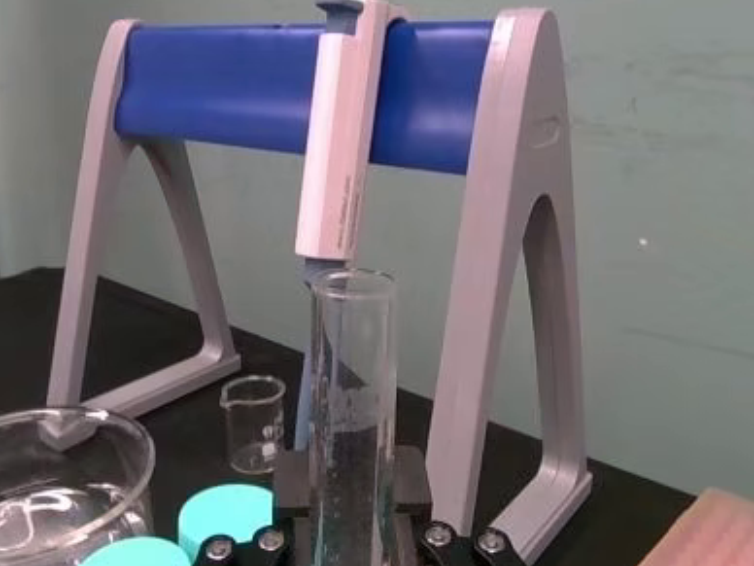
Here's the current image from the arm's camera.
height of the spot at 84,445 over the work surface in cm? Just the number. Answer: 10.5
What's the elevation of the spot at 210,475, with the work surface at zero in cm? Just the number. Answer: 0.0
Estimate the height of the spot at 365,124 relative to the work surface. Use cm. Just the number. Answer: 22.4
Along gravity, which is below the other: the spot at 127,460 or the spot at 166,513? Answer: spot at 166,513
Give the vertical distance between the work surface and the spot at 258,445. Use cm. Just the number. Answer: 2.0
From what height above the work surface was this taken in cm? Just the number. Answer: 26.9
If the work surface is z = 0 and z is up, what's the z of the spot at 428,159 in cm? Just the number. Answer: 20.8
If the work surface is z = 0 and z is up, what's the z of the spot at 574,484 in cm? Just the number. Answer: 1.7
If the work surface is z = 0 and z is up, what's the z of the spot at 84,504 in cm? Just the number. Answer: 9.0
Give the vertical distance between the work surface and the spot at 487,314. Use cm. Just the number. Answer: 15.1
